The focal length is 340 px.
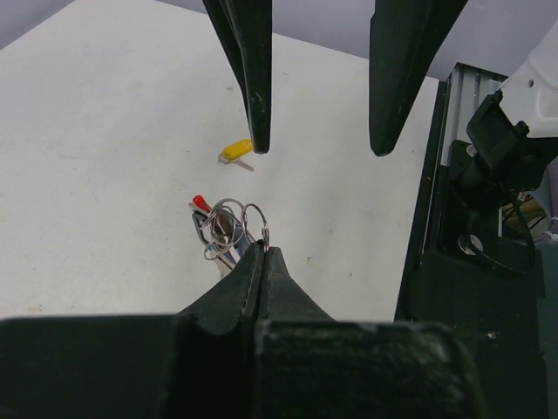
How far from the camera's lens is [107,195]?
422 millimetres

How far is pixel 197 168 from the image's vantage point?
1.492ft

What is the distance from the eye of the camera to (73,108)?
1.637 feet

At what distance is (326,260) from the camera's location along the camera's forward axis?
0.397 metres

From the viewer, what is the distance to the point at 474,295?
1.265ft

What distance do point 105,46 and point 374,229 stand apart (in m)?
0.541

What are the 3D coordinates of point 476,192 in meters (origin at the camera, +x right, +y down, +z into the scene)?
(0.245, -0.026, 0.419)

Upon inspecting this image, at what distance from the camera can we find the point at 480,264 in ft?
1.328

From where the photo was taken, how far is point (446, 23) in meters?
0.110

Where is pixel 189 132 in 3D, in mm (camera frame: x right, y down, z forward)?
(-125, -116, 490)

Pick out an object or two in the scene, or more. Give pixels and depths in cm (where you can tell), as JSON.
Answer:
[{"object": "keyring", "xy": [255, 216]}, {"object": "yellow key", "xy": [237, 149], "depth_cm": 47.2}, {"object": "table", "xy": [105, 131], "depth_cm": 47.9}]

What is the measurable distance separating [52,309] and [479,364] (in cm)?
43.7

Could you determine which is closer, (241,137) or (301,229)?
(301,229)

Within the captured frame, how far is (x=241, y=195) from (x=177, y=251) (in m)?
0.106

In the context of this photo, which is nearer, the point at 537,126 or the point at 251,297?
the point at 251,297

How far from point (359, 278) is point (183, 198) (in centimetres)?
23.3

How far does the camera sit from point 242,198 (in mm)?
435

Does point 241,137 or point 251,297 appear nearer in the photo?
point 251,297
